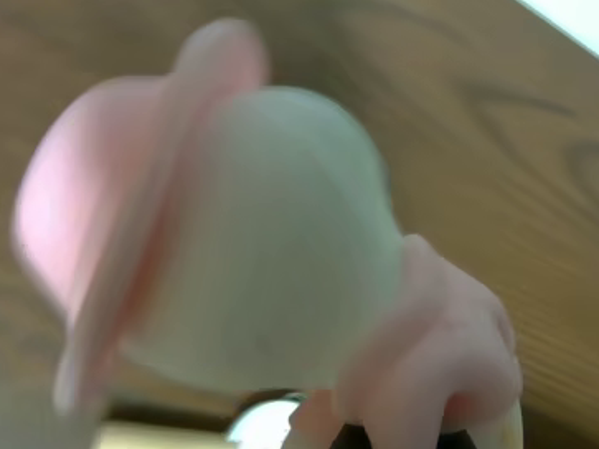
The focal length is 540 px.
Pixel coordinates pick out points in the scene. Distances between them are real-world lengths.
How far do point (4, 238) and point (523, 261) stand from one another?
0.285m

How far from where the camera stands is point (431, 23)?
356 mm

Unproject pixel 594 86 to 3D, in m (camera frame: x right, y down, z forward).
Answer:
(0.236, -0.111, 0.398)

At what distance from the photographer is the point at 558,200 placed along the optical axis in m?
0.358

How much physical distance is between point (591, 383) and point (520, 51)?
0.244m

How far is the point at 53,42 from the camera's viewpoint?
27.8 cm

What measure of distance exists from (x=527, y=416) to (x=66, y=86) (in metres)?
0.310

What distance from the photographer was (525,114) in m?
0.367

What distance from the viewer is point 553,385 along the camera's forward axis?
0.321 m

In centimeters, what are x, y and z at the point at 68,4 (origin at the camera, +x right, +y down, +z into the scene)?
(-11.0, -10.7, 28.5)

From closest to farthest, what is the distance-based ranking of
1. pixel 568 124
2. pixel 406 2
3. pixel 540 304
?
pixel 540 304, pixel 406 2, pixel 568 124

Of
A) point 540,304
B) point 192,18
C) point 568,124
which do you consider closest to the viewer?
point 192,18

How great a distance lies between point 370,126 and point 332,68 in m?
0.041

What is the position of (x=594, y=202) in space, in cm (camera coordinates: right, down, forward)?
(22.0, -1.7, 37.0)

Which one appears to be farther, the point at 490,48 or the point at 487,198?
the point at 490,48

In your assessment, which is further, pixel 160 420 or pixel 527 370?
pixel 527 370

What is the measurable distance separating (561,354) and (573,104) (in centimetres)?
19.1

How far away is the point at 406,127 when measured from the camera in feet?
1.084

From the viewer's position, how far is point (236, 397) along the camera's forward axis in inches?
10.39

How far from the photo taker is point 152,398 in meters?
0.253

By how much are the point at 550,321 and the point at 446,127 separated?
0.478ft

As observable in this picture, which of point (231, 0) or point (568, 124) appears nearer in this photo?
point (231, 0)

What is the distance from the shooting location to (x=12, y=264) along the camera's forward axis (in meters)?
0.250
